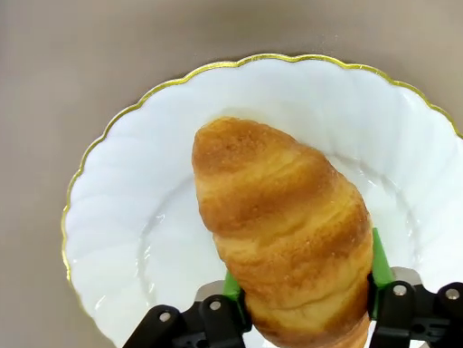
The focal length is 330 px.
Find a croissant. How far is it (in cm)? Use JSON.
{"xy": [289, 221], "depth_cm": 10.3}
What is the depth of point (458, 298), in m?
0.091
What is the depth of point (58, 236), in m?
0.147
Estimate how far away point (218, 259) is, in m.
0.146
